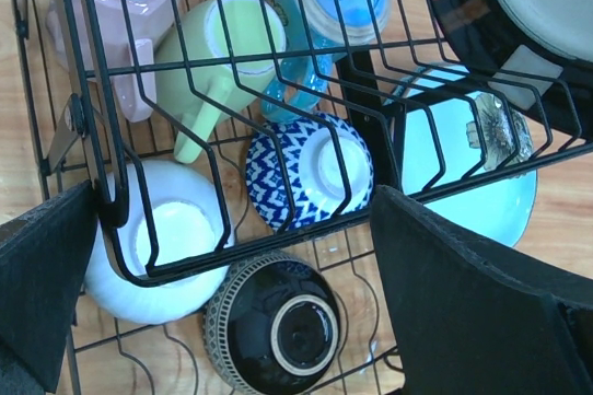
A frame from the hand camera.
**Question:** If the green mug seen at [228, 89] were turned to face the blue mug seen at [327, 33], would it be facing to the left or right in the photo?
**Answer:** right

**Question:** If the two objects switched spots, which would shift right in the camera's view, the blue mug seen at [327, 33] or the green mug seen at [228, 89]?
**Answer:** the green mug

**Question:** Of the left or right border of the picture, which does the white bowl seen at [183, 193] sit nearer to?
**Answer:** left

